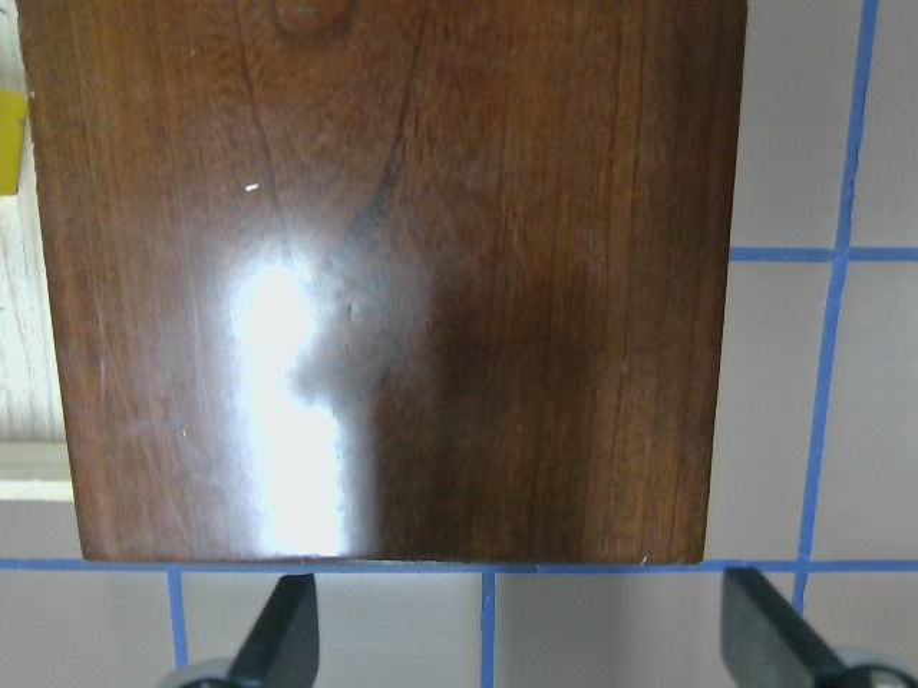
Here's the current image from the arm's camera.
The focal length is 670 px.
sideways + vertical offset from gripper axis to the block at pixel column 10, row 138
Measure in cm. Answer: Move 23.2 centimetres to the left and 13.9 centimetres up.
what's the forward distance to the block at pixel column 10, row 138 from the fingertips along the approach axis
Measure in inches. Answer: Approximately 6.9 inches.
